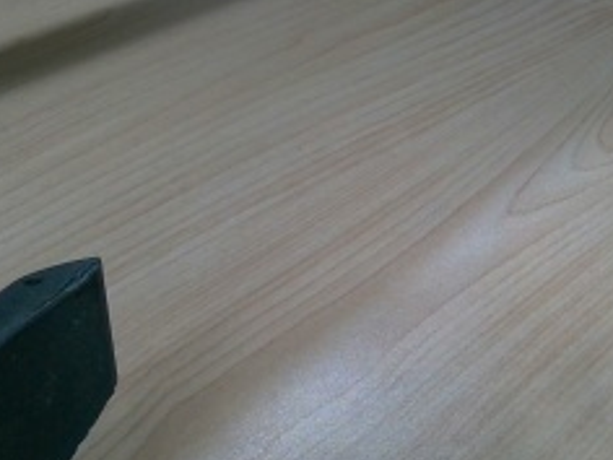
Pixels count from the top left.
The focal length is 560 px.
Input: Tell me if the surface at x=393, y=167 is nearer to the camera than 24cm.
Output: Yep.
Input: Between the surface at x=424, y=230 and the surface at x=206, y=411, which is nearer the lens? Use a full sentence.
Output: Comparing the surface at x=206, y=411 with the surface at x=424, y=230, the nearer to the camera is the surface at x=206, y=411.
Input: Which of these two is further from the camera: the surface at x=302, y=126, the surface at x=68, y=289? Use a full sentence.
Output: Comparing the surface at x=68, y=289 and the surface at x=302, y=126, the more distant object is the surface at x=302, y=126.
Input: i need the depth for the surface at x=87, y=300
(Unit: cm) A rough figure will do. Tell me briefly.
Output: The surface at x=87, y=300 is at a depth of 8cm.
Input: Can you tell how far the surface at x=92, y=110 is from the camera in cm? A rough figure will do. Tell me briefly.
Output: The camera is separated from the surface at x=92, y=110 by 22cm.
